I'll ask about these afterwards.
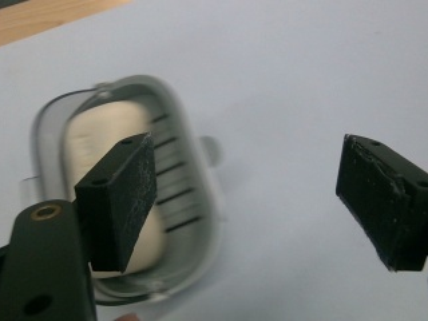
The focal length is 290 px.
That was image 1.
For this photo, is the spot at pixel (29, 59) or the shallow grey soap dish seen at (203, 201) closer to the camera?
Should be the shallow grey soap dish seen at (203, 201).
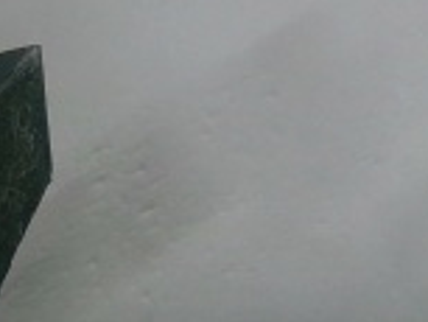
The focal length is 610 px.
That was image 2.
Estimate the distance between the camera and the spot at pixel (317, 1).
Approximately 15.8 centimeters.
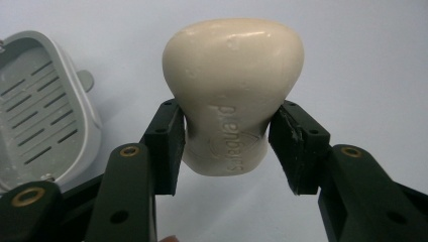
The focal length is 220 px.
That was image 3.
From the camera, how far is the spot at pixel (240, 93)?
8.0 centimeters, roughly.
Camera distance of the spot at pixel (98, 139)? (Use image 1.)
Maybe 16.5 centimeters.
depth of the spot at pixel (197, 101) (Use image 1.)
Depth: 23.1 centimeters.
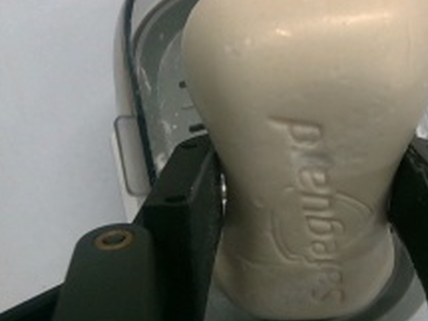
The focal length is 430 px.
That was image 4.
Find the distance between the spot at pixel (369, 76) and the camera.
Looks like 7.7 centimeters.
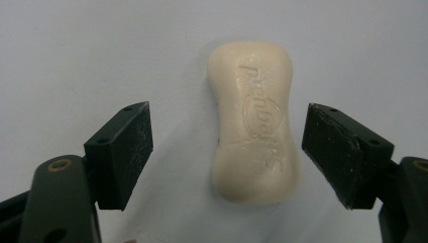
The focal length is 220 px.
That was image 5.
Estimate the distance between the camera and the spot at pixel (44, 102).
Somewhere near 13.9 centimeters.
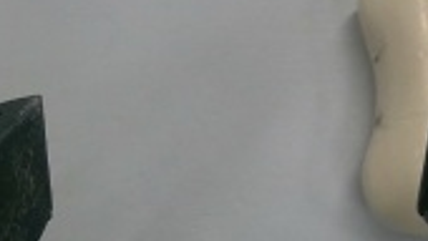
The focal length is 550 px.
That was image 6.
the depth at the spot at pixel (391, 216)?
It's about 16.8 centimeters away.
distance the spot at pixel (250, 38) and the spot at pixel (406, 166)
About 7.1 centimeters, straight-line.
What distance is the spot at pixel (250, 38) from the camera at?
Roughly 19.9 centimeters from the viewpoint.
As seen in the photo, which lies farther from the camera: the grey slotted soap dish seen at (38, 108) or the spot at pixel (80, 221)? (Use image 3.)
It's the grey slotted soap dish seen at (38, 108).
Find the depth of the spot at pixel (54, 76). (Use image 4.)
Roughly 19.3 centimeters from the viewpoint.
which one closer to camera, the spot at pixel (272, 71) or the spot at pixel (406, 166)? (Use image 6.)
I'd say the spot at pixel (406, 166).
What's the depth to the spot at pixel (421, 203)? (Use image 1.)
6.9 centimeters, roughly.
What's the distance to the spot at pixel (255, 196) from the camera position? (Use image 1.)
It's about 20.6 centimeters away.
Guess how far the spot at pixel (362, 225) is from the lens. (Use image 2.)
Around 14.3 centimeters.
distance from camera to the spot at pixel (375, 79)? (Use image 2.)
It's about 15.4 centimeters away.
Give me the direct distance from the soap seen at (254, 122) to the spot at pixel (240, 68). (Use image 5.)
Somewhere around 3.1 centimeters.
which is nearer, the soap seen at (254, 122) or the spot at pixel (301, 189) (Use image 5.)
The soap seen at (254, 122) is closest.
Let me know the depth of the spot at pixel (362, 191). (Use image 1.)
Approximately 9.0 centimeters.
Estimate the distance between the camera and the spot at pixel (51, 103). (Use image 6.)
The depth is 18.5 centimeters.
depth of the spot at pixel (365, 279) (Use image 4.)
I'd estimate 9.6 centimeters.
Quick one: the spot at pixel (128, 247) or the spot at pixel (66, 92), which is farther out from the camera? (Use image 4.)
Farther: the spot at pixel (66, 92)
